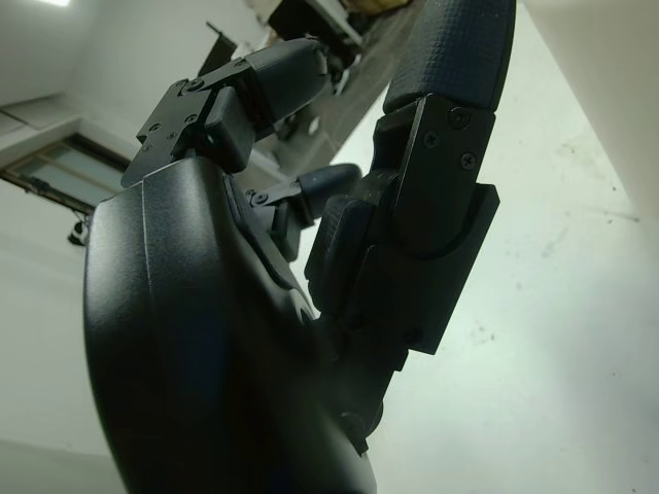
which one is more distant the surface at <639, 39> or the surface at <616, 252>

surface at <616, 252>

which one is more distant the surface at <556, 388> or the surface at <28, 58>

surface at <28, 58>

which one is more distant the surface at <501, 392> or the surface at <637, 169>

surface at <501, 392>

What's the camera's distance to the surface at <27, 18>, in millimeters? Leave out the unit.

1534

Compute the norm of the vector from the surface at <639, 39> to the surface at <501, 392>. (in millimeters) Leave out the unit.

145

